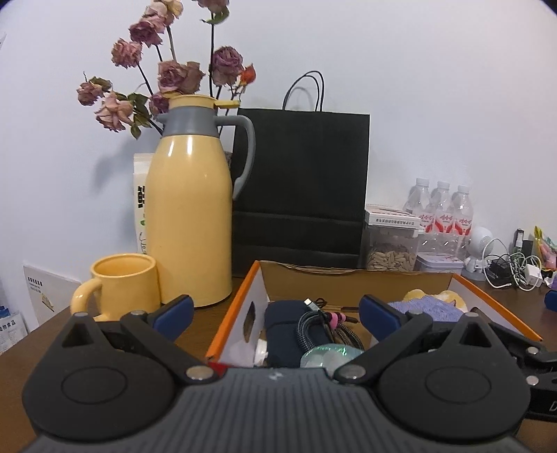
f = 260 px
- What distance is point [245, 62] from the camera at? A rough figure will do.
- 52 centimeters
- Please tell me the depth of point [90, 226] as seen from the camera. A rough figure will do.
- 63 centimeters
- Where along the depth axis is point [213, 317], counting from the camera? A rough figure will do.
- 34 centimeters
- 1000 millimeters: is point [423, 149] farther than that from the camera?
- no
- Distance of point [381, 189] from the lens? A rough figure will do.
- 56 centimeters
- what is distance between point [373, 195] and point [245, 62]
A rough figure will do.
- 44 centimeters
